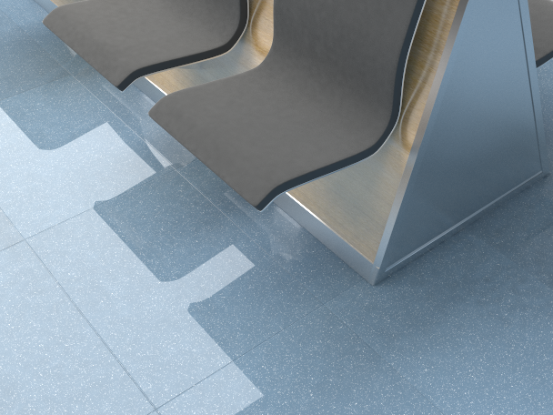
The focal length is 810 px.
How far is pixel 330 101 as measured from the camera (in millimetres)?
2088

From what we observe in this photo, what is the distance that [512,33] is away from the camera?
194cm

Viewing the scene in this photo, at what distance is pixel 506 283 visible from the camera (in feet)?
6.91

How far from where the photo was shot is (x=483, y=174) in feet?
7.22

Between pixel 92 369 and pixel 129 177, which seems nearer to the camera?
pixel 92 369

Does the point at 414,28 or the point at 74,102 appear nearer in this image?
the point at 414,28

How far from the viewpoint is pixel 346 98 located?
6.74ft

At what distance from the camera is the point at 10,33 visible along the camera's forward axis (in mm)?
3293

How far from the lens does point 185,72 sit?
269cm

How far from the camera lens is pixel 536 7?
2402 mm

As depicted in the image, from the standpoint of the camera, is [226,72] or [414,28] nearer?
[414,28]

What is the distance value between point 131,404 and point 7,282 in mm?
564

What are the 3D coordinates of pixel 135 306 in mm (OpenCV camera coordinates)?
(-363, 255, 2141)

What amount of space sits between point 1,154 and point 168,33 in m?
0.70

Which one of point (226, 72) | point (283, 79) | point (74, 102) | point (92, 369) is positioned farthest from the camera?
point (74, 102)

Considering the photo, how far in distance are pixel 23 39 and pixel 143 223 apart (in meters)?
1.27

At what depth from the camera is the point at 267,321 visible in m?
2.07

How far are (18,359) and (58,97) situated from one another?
3.83 ft

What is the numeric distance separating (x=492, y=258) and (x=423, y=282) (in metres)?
0.21

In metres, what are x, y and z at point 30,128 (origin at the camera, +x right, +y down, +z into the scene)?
(-0.82, -0.26, 2.78)

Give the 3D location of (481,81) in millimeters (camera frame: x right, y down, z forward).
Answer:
(510, -314, 1966)

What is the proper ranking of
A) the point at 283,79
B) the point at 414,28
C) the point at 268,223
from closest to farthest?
the point at 414,28, the point at 283,79, the point at 268,223

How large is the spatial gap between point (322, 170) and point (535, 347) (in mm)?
681
